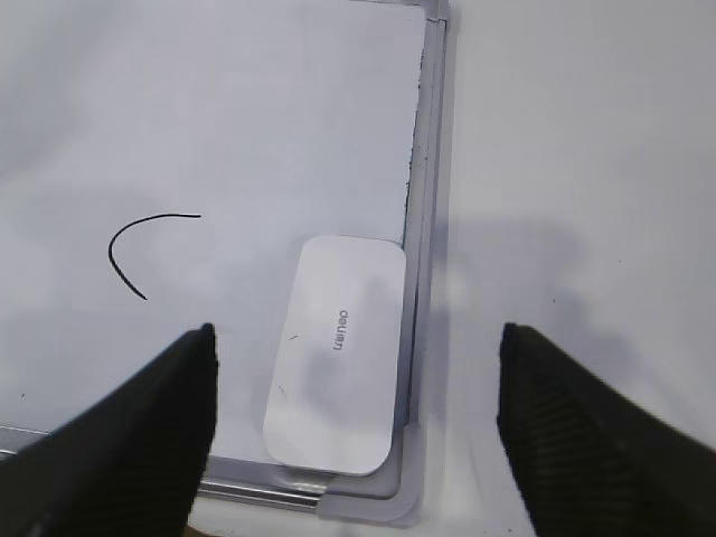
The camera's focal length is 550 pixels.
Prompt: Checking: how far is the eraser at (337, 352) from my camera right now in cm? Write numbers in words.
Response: Twenty-eight centimetres

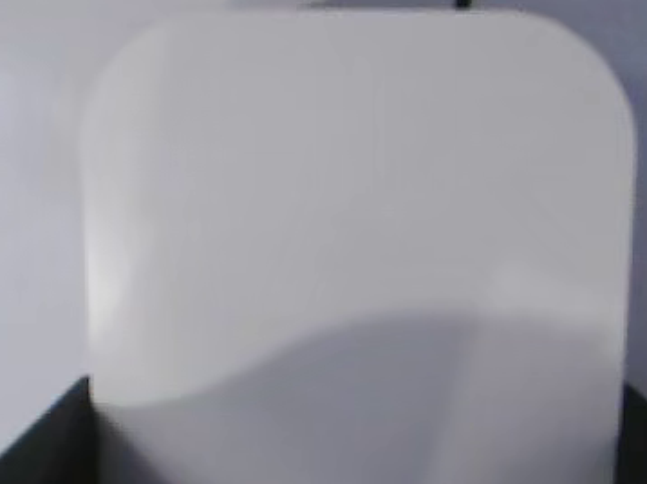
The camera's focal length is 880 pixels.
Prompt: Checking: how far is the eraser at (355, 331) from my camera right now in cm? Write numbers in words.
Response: Ten centimetres

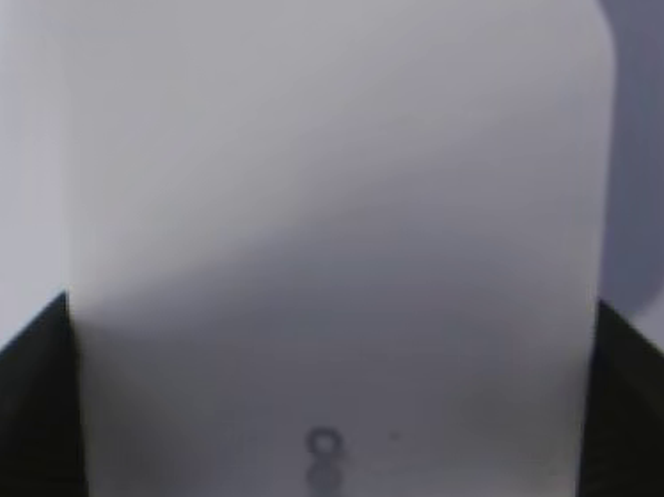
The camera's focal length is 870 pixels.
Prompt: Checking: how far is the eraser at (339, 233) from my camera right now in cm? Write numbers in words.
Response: Ten centimetres

